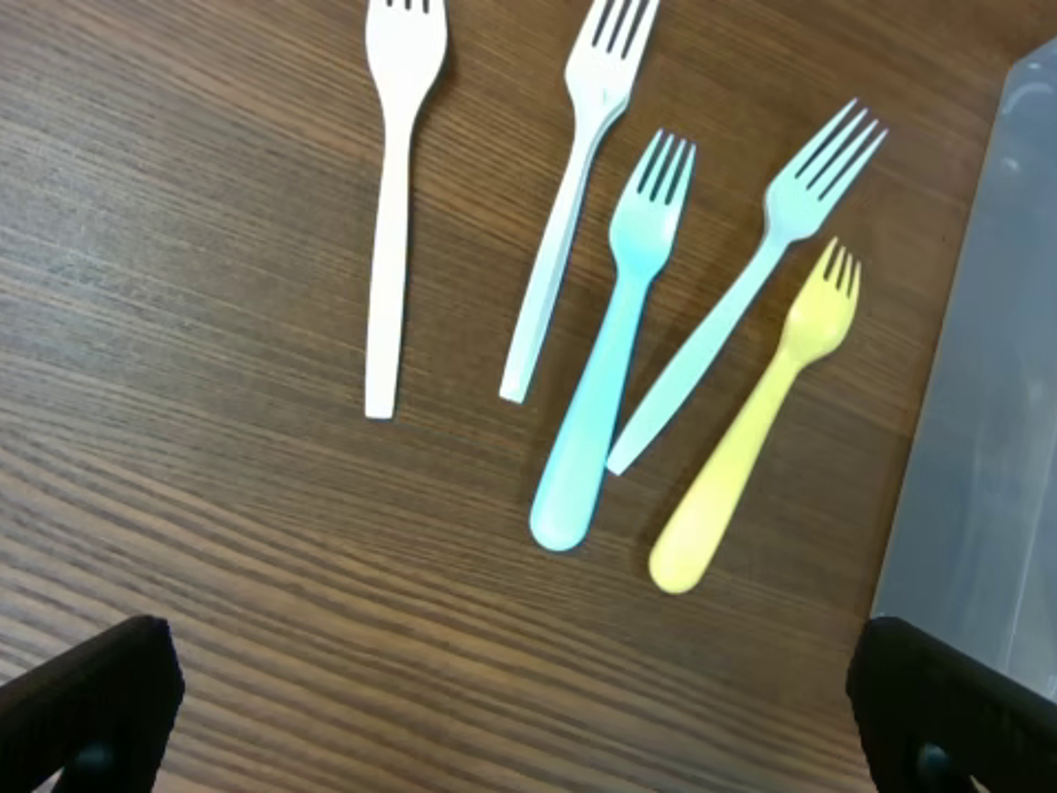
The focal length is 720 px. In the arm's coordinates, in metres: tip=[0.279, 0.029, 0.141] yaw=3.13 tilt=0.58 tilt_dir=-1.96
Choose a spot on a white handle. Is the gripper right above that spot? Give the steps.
White handle: pixel (547, 276)
Spot straight below the gripper: (406, 529)
Gap right in the picture ≈ 0.048 m
Gap up in the picture ≈ 0.092 m
Picture right, in the arm's axes = (cos(yaw), sin(yaw)) = (cos(3.13), sin(3.13)) = (-1.000, 0.012)
Picture up, in the arm's axes = (-sin(yaw), cos(yaw)) = (-0.012, -1.000)
Move = gap right × picture right + gap up × picture up = 0.048 × (-1.000, 0.012) + 0.092 × (-0.012, -1.000) = (-0.049, -0.091) m
Goal = tip + move = (0.279, 0.029) + (-0.049, -0.091) = (0.230, -0.062) m
Distance to move = √((-0.049)² + (-0.091)²) = 0.103 m
Lined up (within 0.02 m)? 0.103 ≥ 0.02, so no
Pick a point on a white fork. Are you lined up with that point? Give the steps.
White fork: pixel (410, 75)
Spot straight below the gripper: (406, 529)
Gap right in the picture ≈ -0.004 m
Gap up in the picture ≈ 0.157 m
Picture right, in the arm's axes = (cos(yaw), sin(yaw)) = (cos(3.13), sin(3.13)) = (-1.000, 0.012)
Picture up, in the arm's axes = (-sin(yaw), cos(yaw)) = (-0.012, -1.000)
Move = gap right × picture right + gap up × picture up = -0.004 × (-1.000, 0.012) + 0.157 × (-0.012, -1.000) = (0.002, -0.157) m
Goal = tip + move = (0.279, 0.029) + (0.002, -0.157) = (0.281, -0.128) m
Distance to move = √(0.002² + (-0.157)²) = 0.157 m
Lined up (within 0.02 m)? 0.157 ≥ 0.02, so no
